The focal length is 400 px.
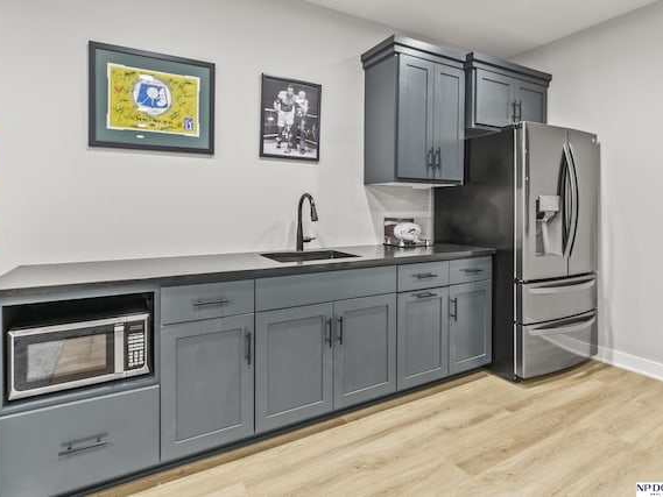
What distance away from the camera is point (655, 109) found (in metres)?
2.90

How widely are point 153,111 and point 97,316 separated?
1247 millimetres

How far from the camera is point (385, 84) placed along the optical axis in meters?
2.88

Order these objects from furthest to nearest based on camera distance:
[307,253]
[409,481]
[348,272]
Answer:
[307,253], [348,272], [409,481]

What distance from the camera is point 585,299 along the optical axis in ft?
10.1

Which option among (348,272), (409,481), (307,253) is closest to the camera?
(409,481)

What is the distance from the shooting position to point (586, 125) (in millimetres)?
3299

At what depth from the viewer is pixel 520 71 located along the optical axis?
334 centimetres

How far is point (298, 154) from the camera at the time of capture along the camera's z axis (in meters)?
2.78

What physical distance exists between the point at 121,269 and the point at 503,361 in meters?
2.55

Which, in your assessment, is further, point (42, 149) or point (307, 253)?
point (307, 253)

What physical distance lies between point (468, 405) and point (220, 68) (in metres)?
2.61

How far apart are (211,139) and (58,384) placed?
1.55 m

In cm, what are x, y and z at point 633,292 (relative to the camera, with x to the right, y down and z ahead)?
(228, 33, 307)

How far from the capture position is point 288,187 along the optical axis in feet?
9.07

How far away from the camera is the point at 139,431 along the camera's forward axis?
1.68 metres

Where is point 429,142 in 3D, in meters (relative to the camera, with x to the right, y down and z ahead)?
(0.72, -0.78, 2.95)

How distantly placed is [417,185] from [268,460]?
225cm

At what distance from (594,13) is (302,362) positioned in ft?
10.8

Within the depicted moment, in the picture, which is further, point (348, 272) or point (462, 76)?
point (462, 76)

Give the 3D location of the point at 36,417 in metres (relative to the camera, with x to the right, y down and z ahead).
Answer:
(-1.14, 0.65, 1.49)

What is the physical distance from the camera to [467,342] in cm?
281

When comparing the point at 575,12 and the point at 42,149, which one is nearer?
the point at 42,149
